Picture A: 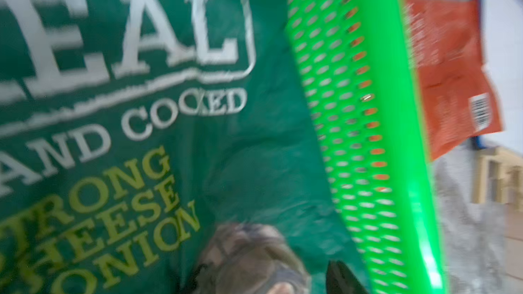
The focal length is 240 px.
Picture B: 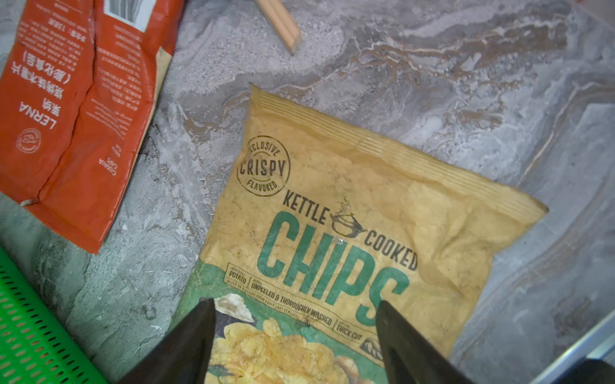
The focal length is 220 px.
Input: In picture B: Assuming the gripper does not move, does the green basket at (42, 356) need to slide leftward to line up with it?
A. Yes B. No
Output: B
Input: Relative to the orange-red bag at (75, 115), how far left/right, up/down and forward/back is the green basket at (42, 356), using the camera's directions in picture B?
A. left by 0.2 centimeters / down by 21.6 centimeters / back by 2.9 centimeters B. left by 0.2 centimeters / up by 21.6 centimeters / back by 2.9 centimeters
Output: A
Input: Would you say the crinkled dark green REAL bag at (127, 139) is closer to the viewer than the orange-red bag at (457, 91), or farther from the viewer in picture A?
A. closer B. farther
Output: A
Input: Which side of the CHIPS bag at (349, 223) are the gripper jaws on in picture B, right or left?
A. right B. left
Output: B
